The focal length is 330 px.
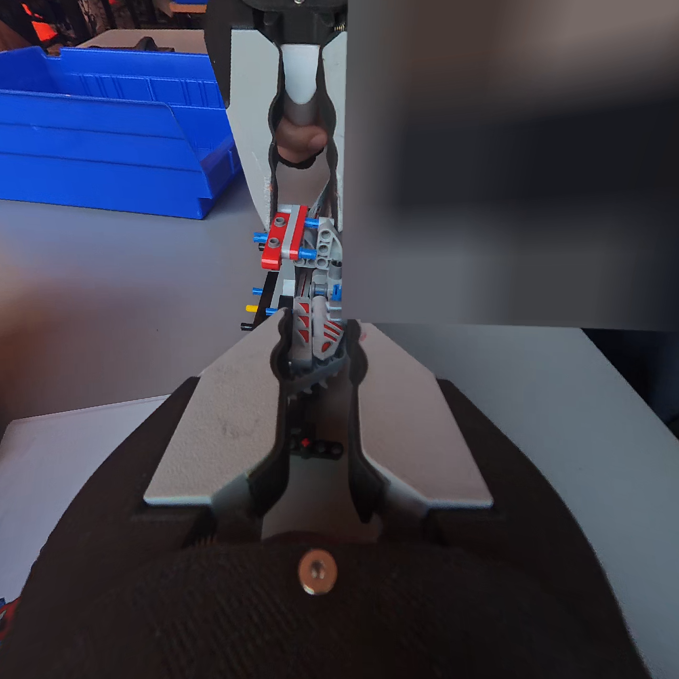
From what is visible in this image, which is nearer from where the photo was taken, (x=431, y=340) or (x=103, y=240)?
(x=431, y=340)

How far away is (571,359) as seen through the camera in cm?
23.8

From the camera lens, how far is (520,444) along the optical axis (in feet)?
0.629

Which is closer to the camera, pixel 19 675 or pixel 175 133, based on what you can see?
pixel 19 675

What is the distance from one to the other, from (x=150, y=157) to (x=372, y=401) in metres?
0.315

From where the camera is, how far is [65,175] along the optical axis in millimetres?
303

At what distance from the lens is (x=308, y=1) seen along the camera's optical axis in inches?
6.55

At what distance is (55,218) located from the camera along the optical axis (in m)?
0.319

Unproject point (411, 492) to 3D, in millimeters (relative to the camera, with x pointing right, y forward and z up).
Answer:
(14, 65, -31)

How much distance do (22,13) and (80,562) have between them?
4.527 metres

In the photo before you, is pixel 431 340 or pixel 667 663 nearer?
pixel 667 663

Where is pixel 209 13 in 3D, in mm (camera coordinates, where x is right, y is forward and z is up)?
(-67, 164, 164)

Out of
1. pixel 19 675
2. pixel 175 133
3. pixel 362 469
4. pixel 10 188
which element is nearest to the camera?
pixel 19 675

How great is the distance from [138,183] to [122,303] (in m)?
0.136

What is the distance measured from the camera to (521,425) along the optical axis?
200mm

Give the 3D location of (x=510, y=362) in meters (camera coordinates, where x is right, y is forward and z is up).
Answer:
(0.117, 0.232, -0.016)

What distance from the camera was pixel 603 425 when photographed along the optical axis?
0.204m

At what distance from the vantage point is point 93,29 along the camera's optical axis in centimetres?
342.6

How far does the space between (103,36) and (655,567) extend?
5.382ft

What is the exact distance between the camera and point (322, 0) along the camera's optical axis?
0.167 m

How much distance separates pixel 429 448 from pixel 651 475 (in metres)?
0.191

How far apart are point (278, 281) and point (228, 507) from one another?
12.0 centimetres

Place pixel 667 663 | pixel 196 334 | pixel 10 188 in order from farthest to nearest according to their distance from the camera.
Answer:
pixel 10 188
pixel 196 334
pixel 667 663
